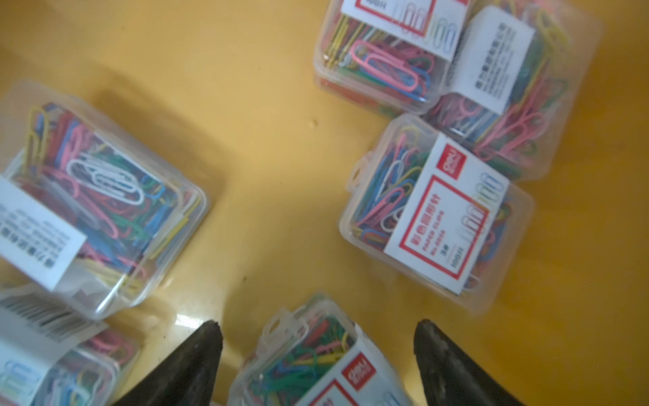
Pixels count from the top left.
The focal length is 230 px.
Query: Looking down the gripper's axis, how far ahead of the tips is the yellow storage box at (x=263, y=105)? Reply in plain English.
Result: Estimated 0.05 m.
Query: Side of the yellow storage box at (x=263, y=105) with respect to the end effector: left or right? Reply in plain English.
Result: left
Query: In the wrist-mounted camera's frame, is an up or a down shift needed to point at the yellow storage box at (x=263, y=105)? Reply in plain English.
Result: Up, in its own frame.
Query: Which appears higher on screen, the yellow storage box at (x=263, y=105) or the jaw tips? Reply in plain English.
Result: The yellow storage box at (x=263, y=105) is higher in the image.
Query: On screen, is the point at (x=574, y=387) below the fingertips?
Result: Yes.
